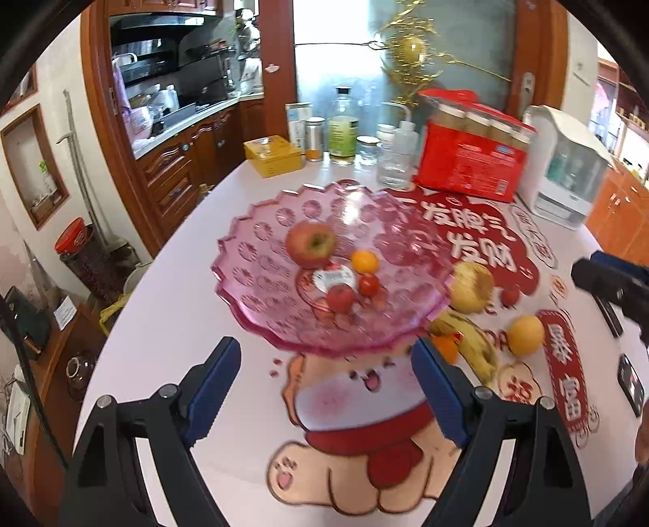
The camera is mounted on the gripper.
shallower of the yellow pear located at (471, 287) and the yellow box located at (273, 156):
The yellow pear.
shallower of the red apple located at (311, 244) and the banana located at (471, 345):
The banana.
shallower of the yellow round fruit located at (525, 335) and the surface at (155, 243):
The yellow round fruit located at (525, 335).
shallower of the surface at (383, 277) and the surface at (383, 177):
The surface at (383, 277).
